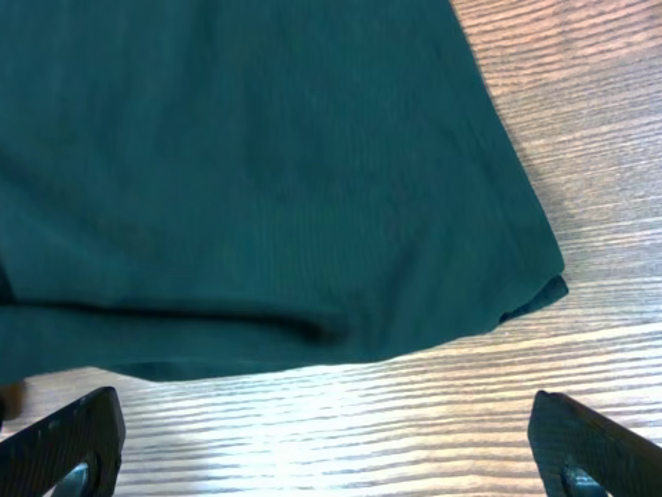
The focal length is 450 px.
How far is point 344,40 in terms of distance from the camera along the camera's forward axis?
221mm

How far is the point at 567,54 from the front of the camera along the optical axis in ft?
0.64

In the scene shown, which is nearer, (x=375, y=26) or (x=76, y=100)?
(x=375, y=26)

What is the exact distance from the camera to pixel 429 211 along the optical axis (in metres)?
0.22

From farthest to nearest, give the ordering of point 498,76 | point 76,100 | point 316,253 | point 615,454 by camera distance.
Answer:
1. point 76,100
2. point 316,253
3. point 498,76
4. point 615,454

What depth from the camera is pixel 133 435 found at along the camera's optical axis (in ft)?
0.99

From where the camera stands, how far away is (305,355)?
0.25 metres

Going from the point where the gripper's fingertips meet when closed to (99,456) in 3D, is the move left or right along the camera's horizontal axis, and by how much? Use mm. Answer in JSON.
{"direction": "left", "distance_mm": 45}

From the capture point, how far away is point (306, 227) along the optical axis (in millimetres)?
243

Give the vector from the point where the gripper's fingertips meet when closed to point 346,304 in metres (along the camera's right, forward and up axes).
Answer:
(0.008, 0.148, 0.004)

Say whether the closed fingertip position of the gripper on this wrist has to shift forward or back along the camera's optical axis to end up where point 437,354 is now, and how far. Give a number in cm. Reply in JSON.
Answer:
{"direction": "forward", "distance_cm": 13.9}

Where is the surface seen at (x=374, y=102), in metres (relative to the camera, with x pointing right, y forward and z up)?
(0.022, 0.222, 0.072)

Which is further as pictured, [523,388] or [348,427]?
[348,427]

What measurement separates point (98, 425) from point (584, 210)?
0.675ft

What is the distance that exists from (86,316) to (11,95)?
0.15m

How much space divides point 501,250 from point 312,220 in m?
0.10

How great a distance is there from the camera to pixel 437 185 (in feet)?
0.72

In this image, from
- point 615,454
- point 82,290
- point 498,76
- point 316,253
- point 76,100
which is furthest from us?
point 82,290

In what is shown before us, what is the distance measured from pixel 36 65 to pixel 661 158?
34.6 centimetres

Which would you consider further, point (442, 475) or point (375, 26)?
point (442, 475)

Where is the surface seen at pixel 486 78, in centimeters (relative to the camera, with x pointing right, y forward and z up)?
(7.2, 20.6, 7.9)

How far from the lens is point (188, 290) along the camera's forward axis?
0.888ft

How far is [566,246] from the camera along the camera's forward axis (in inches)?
8.18

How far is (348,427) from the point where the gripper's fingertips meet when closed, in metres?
0.17

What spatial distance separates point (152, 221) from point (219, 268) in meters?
0.05

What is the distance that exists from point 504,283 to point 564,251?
31mm

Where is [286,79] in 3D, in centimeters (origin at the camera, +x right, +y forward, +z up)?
(-2.3, 23.3, 8.8)
